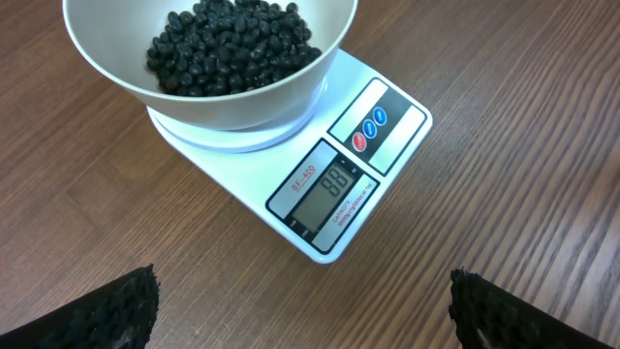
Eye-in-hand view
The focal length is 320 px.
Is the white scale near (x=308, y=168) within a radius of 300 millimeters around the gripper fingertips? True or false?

true

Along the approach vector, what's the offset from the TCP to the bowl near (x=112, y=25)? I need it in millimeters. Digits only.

157

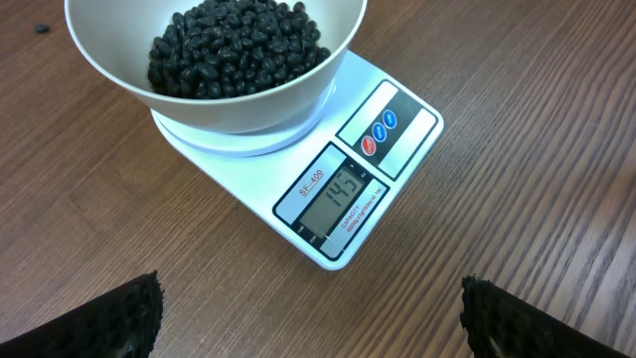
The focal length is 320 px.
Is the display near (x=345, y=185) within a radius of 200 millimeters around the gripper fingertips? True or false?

true

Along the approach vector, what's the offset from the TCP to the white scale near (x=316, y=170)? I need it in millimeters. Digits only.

139

